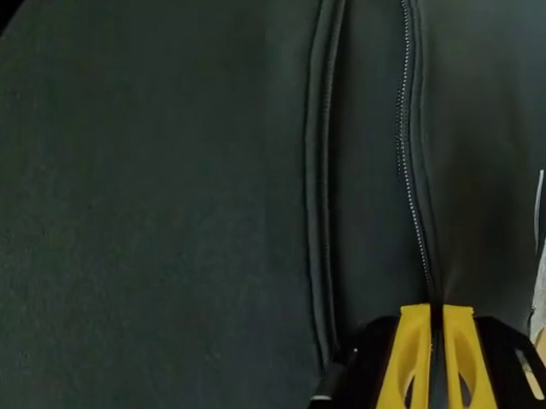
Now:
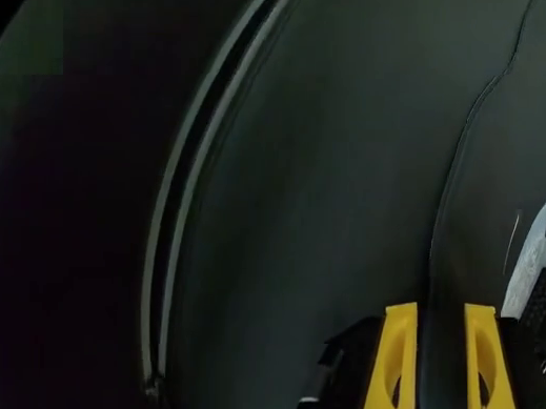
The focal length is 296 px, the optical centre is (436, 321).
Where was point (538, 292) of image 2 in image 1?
out of view
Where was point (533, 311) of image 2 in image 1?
out of view
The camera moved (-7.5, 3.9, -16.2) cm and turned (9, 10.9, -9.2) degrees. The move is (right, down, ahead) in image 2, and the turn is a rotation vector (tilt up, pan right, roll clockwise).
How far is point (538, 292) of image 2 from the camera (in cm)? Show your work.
Match in image 1: out of view, so can't triangulate
Depth by eye ~ 101.9 cm
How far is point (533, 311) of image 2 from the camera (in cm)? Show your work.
Match in image 1: out of view, so can't triangulate
Depth by eye ~ 102.3 cm
